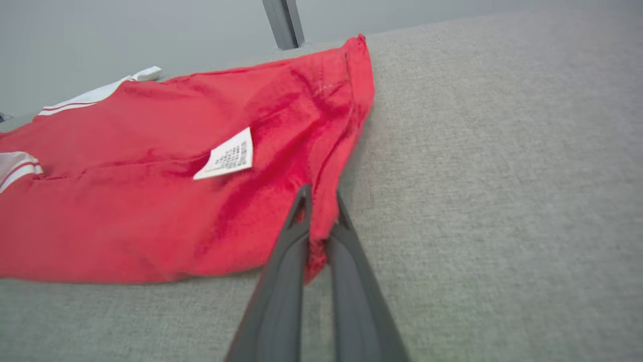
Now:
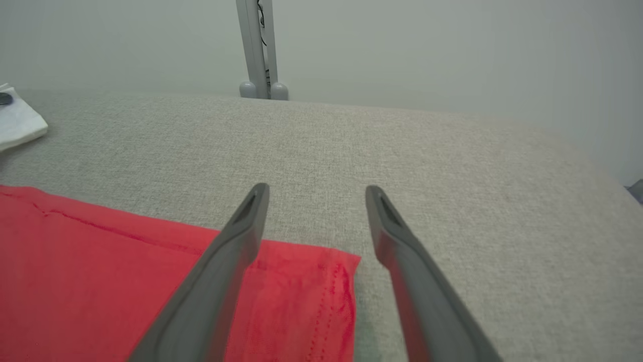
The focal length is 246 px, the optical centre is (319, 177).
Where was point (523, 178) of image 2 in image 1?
[586, 47]
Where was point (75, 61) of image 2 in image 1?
[124, 70]
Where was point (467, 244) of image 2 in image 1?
[537, 107]
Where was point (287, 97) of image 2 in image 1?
hidden
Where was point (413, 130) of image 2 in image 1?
[458, 32]
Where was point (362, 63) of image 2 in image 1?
out of view
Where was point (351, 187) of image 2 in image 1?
[408, 85]
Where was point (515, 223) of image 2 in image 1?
[585, 83]
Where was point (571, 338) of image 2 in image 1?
out of view
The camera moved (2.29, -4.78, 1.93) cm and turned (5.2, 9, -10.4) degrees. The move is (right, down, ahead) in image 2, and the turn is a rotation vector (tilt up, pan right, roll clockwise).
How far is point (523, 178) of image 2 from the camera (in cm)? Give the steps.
Same point in image 1: (586, 47)
Lens distortion: too large to triangulate
Depth: about 19.7 cm
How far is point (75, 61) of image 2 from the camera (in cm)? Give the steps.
Same point in image 1: (124, 70)
Lens distortion: too large to triangulate
Depth: about 53.3 cm
